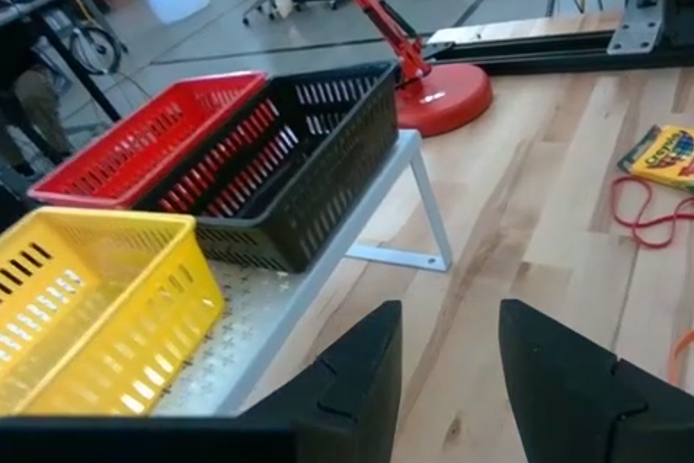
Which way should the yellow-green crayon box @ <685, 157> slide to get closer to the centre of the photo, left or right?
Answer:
left
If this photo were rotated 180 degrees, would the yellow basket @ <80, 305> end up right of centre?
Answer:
yes
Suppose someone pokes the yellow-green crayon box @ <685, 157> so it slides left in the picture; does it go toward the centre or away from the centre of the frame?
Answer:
toward the centre
